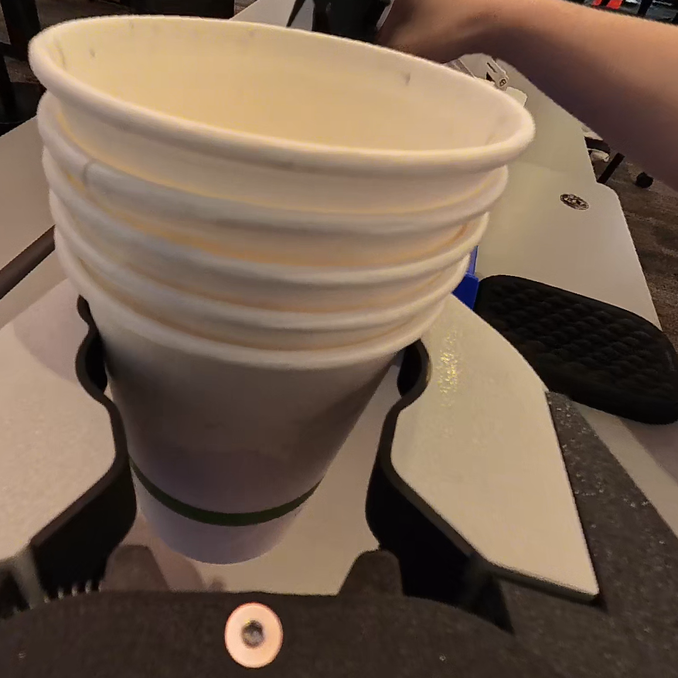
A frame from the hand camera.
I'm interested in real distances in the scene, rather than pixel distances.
Point x=109, y=262 and point x=495, y=15 are 36.3 cm apart.
Point x=321, y=538 and point x=16, y=416 are 26.7 cm apart.
Point x=129, y=592 and point x=332, y=354 are 4.4 cm apart.
Between point x=495, y=15 and point x=109, y=262, the one closer to the camera is point x=109, y=262.
Relative to the camera, point x=332, y=354 sits at a depth of 8.0 cm.
